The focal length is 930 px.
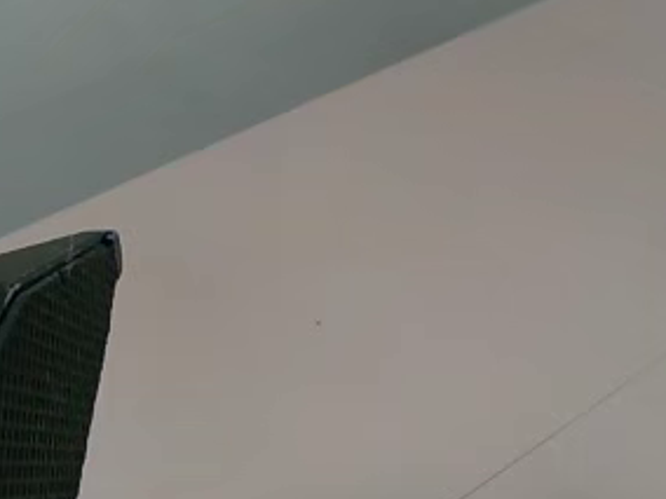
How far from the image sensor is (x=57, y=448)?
0.272 feet

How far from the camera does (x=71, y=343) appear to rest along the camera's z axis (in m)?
0.09

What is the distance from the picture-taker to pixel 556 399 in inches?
14.03

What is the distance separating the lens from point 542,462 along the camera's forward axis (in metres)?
0.34

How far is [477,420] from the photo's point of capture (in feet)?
1.17

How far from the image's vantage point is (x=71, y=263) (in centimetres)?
8.7

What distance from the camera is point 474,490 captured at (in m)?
0.33
